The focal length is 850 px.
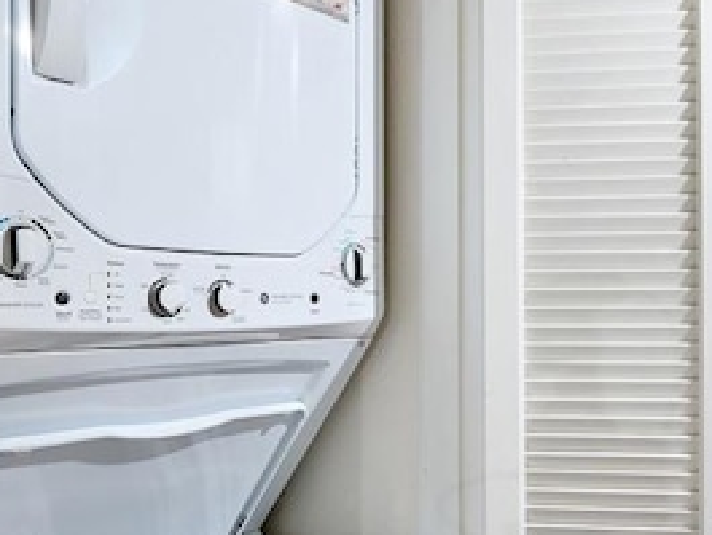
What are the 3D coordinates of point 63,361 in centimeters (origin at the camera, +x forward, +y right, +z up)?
(110, -33, -11)

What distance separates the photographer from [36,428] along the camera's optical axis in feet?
3.80

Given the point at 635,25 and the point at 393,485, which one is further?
the point at 393,485

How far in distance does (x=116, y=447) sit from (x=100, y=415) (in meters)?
0.07

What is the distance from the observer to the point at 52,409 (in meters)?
1.16

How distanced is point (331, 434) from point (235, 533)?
9.2 inches

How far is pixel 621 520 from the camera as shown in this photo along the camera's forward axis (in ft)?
3.90

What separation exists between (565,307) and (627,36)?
407mm

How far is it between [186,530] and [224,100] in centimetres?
69

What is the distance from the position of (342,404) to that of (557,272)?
1.64ft

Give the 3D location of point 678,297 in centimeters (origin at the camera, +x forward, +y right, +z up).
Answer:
(117, 46, -4)

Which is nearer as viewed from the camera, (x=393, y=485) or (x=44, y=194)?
(x=44, y=194)

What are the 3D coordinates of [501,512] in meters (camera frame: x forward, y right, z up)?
(1.26, 0.22, -0.37)

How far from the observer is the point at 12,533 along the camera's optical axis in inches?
48.0

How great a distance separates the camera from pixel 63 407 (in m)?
1.16

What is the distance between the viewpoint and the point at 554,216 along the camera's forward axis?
1241mm

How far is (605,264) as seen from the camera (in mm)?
1207

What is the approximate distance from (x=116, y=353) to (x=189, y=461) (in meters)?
0.29

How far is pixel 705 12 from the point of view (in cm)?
115

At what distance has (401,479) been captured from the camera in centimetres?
142

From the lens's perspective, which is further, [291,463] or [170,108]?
[291,463]
